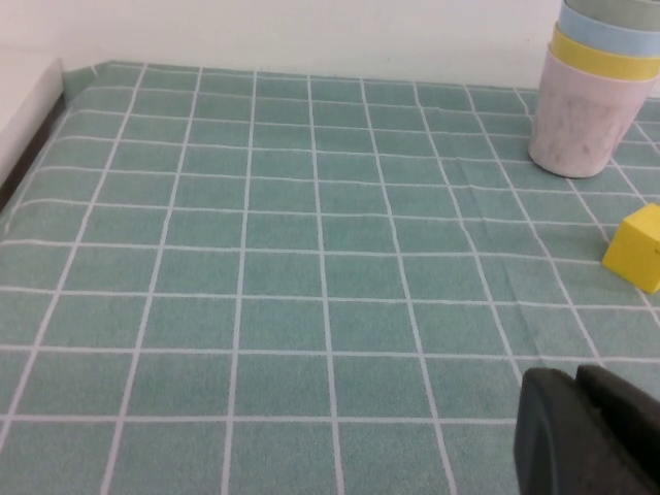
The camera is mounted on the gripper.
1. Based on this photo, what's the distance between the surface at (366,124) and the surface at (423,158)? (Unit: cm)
6.8cm.
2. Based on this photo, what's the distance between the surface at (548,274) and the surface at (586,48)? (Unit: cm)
16.0cm.
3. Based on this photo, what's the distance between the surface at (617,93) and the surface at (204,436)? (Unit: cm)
35.8cm.
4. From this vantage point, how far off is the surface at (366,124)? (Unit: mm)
547mm.
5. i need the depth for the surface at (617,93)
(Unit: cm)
44.1cm.
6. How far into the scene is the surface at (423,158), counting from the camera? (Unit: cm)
51.0cm.
